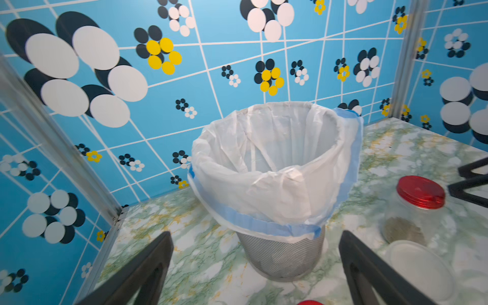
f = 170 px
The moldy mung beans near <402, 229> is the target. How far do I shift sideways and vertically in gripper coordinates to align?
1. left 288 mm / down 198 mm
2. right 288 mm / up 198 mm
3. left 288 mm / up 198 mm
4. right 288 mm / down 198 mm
4
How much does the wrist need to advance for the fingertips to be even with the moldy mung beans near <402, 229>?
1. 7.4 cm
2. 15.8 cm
2
